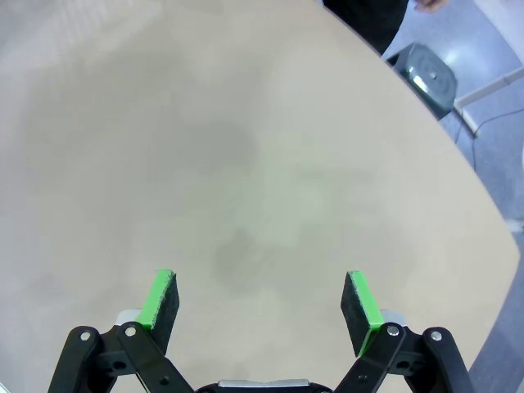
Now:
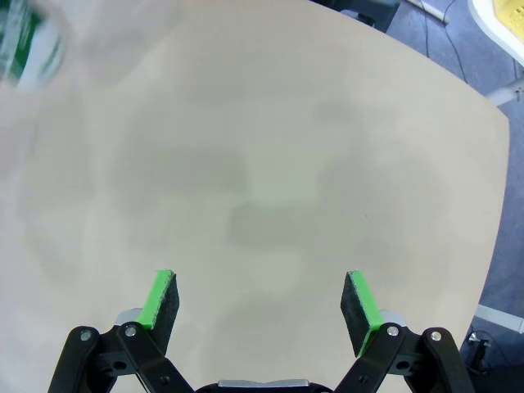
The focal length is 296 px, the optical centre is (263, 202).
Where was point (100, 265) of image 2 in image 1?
[189, 278]
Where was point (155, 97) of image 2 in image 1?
[298, 141]
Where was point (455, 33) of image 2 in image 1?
[480, 149]
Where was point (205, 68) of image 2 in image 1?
[345, 136]
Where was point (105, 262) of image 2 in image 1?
[196, 276]
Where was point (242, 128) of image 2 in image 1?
[359, 204]
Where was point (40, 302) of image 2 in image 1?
[92, 288]
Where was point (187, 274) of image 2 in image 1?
[274, 313]
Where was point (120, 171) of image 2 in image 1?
[245, 196]
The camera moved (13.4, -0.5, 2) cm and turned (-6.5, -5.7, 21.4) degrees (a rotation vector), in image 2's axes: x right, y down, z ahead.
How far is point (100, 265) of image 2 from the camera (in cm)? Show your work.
Same point in image 1: (189, 278)
Lens distortion: too large to triangulate
Depth ≈ 24.0 cm
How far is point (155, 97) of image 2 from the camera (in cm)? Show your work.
Same point in image 1: (298, 141)
Lens distortion: too large to triangulate
Depth ≈ 25.5 cm
